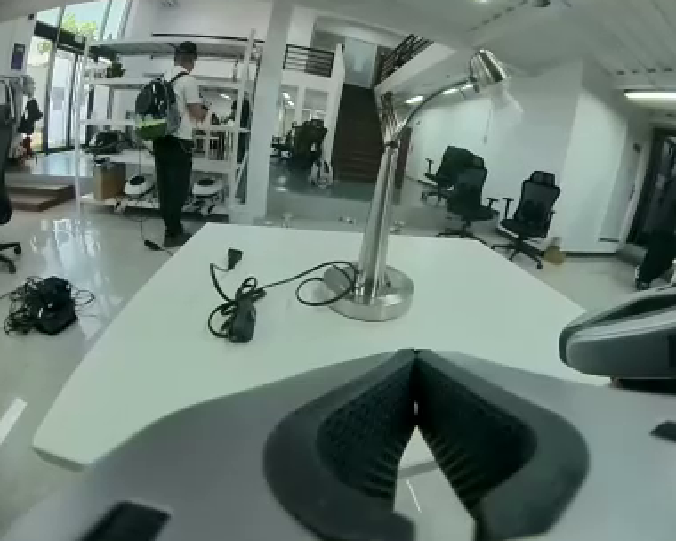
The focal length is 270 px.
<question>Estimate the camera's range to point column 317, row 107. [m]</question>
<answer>about 4.181 meters</answer>
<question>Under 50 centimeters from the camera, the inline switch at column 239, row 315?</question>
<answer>yes</answer>
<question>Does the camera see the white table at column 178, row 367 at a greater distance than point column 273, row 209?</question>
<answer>no</answer>
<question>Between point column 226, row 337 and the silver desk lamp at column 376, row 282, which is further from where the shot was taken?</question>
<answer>the silver desk lamp at column 376, row 282</answer>
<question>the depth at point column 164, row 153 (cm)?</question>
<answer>about 205.8 centimeters</answer>
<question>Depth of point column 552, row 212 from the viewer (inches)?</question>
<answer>about 96.4 inches</answer>
